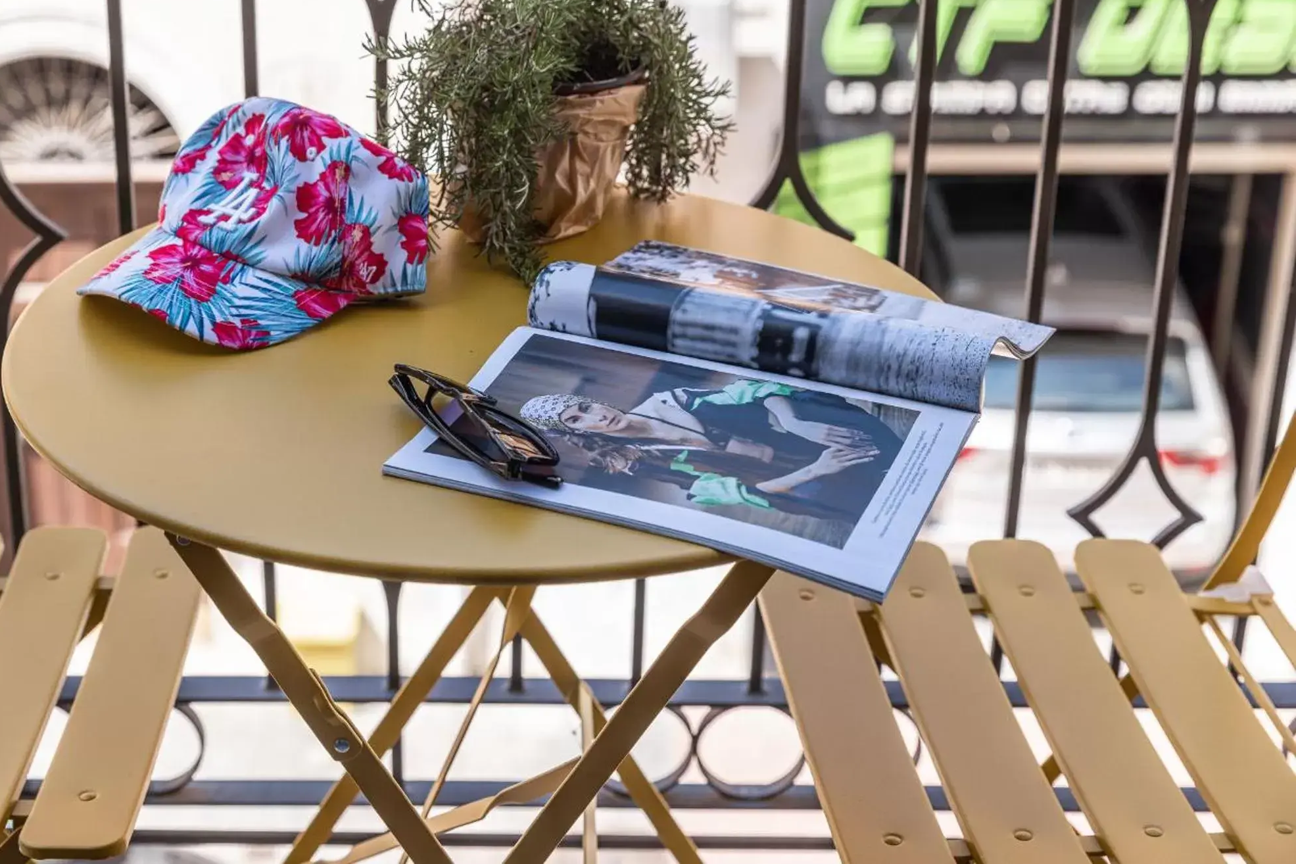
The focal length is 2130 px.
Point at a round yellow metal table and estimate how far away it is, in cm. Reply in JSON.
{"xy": [344, 413], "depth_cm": 129.5}
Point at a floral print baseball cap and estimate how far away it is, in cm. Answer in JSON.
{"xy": [273, 227], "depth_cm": 142.9}
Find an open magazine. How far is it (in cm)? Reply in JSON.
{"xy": [738, 408], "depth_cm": 129.7}
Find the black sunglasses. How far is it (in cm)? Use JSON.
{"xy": [478, 427], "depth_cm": 123.9}
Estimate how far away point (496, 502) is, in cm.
120.4
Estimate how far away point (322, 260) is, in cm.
142.5
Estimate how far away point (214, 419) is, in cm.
128.0
